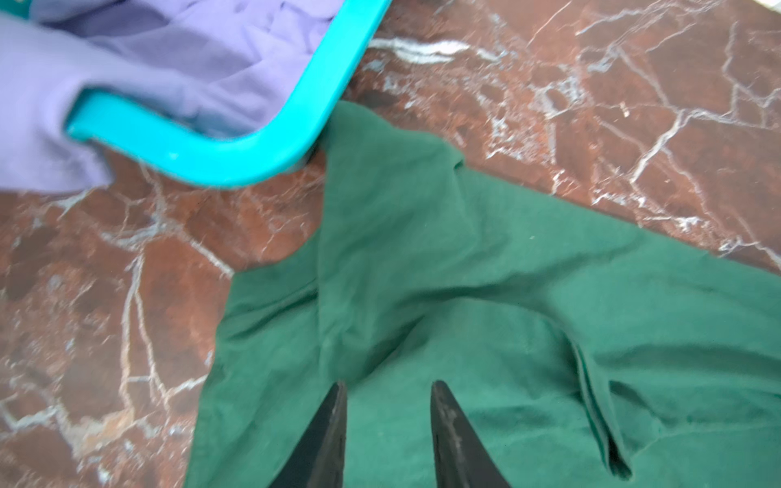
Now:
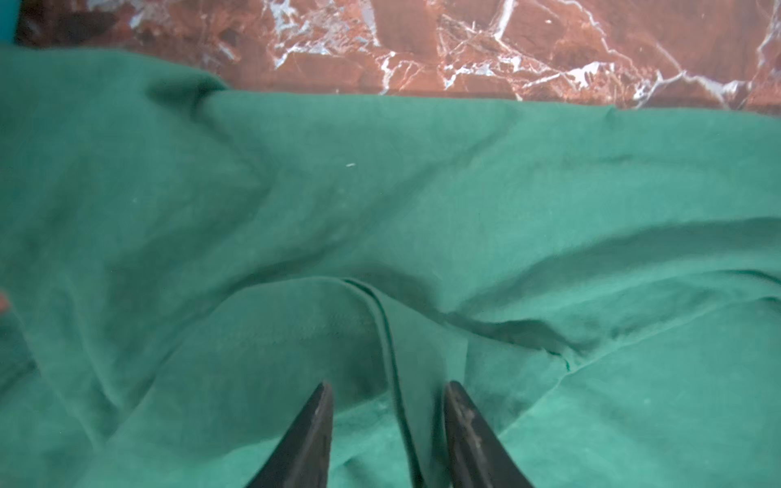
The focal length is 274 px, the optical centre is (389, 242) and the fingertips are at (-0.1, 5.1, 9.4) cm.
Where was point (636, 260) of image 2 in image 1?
[716, 366]
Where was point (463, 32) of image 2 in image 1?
[610, 172]
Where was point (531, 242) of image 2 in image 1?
[638, 329]
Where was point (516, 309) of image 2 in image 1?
[625, 375]
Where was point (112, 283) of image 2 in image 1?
[394, 269]
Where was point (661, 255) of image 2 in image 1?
[734, 371]
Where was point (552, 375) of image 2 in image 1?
[652, 432]
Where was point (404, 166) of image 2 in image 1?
[562, 249]
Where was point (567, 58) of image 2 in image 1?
[676, 208]
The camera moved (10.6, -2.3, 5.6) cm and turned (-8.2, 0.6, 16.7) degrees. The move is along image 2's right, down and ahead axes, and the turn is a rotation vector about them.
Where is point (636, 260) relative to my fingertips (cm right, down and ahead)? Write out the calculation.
In image 1: (716, 366)
Lens distortion: small
With the camera's turn undone = (716, 366) rotated by (8.2, -0.6, -16.7) degrees = (716, 228)
Shift in x = 716 − 636 = 80 px
Pixels from centre = 716 − 389 = 327 px
Depth = (focal length × move right − pixels from centre × move ahead) / shift = (274 × 10.6 − 327 × 5.6) / 80 = (2904.4 − 1831.2) / 80 = 1073.2 / 80 = 13.4 cm
Right of the camera = (x − centre x) × depth / focal length = (636 − 389) × 13.4 / 274 = 12.1 cm
Down from the camera = (y − centre y) × depth / focal length = (260 − 242) × 13.4 / 274 = 0.9 cm
Offset = (right, down, depth) − fingertips = (12.1, 0.9, 13.4) − (-0.1, 5.1, 9.4) = (12.2, -4.2, 4.0) cm
Between the fingers? no
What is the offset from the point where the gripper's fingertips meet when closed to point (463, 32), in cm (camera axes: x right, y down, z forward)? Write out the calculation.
In image 1: (610, 172)
Lens distortion: small
With the camera's turn undone = (610, 172) rotated by (8.2, -0.6, -16.7) degrees = (583, 64)
Shift in x = 583 − 463 = 120 px
Pixels from centre = 583 − 389 = 194 px
Depth = (focal length × move right − pixels from centre × move ahead) / shift = (274 × 10.6 − 194 × 5.6) / 120 = (2904.4 − 1086.4) / 120 = 1818 / 120 = 15.2 cm
Right of the camera ≈ 4.1 cm
Down from the camera ≈ -11.0 cm
Offset = (right, down, depth) − fingertips = (4.1, -11.0, 15.2) − (-0.1, 5.1, 9.4) = (4.2, -16.1, 5.8) cm
Between the fingers? no
